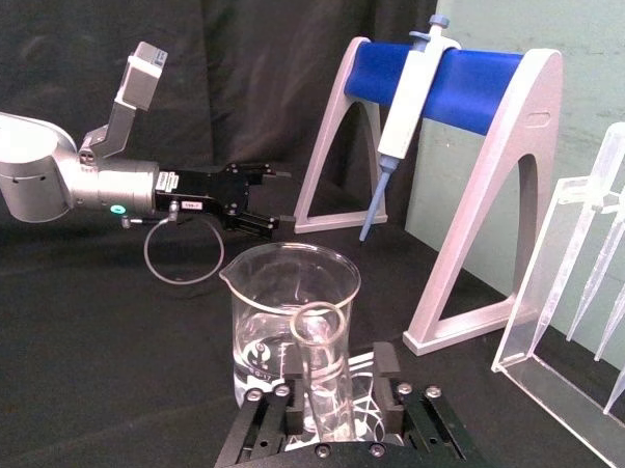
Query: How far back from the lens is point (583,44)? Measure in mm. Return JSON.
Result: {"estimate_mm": 638}
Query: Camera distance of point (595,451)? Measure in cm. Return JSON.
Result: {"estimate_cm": 31.5}
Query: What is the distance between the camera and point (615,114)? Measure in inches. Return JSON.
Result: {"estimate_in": 24.2}
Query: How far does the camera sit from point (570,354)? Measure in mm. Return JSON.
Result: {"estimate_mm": 413}
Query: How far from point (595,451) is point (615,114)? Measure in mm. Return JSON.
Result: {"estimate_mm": 519}
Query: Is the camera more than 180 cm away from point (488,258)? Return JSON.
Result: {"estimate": false}
